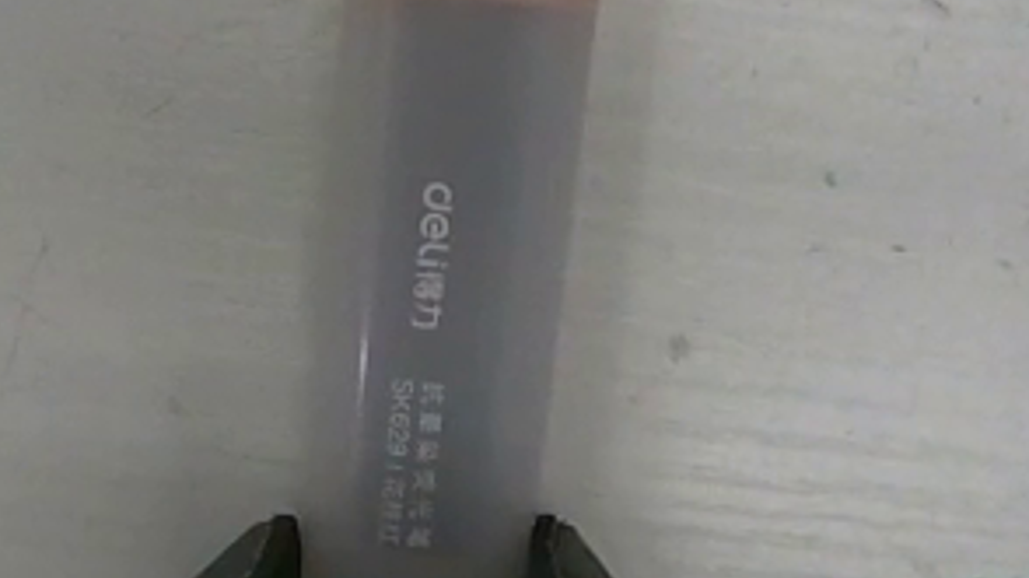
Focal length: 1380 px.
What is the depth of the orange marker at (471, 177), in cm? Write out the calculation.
True size ~ 2.1 cm
Edges: (352, 167), (571, 187)
Size in the image = sqrt((571 - 352)**2 + (187 - 167)**2) = 220 px
Depth = focal length * true size / size in the image = 1380 * 2.1 / 220 = 13.2 cm
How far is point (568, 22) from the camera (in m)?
0.13
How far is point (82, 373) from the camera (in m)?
0.14
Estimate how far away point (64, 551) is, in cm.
15.0
